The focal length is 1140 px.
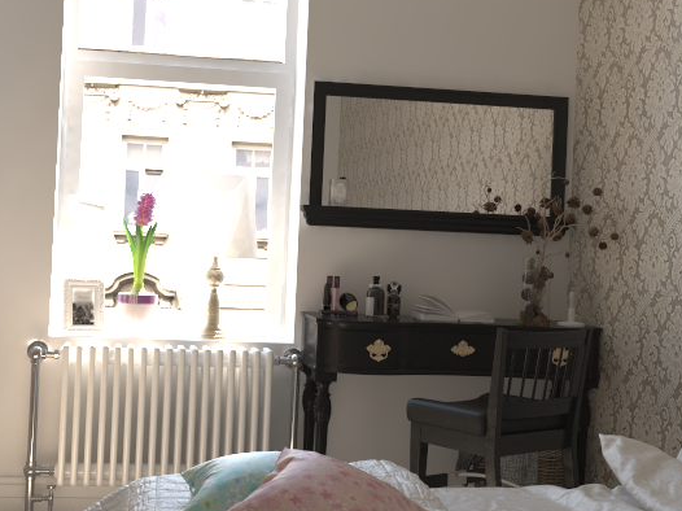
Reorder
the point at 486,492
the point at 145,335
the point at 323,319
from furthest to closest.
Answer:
the point at 145,335 → the point at 323,319 → the point at 486,492

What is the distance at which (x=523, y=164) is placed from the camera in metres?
4.69

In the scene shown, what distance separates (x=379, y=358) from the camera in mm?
4153

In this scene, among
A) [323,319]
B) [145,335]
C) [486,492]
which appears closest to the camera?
[486,492]

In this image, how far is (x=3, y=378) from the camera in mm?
4309

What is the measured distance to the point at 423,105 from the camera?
460 centimetres

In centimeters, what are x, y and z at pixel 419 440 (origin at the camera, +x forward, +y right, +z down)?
(387, 26, 62)

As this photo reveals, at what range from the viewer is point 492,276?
15.4 feet

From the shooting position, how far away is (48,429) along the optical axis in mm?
4344

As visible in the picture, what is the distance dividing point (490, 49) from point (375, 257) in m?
0.97

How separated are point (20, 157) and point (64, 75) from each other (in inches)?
18.0

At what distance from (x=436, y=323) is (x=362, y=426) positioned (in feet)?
2.01

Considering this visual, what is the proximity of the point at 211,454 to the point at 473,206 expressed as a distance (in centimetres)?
143

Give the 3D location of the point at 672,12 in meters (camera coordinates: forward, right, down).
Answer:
(3.94, 1.13, -0.83)

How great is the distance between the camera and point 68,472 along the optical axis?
4243 mm

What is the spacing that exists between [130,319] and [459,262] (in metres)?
1.34

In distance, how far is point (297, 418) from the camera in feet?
14.5

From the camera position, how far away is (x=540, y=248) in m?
4.72

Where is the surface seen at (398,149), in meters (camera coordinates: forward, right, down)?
(4.59, 0.23, -0.42)

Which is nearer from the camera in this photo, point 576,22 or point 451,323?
point 451,323

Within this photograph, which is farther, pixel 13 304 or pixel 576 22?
pixel 576 22

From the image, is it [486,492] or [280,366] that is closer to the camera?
[486,492]

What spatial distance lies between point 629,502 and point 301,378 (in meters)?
1.82
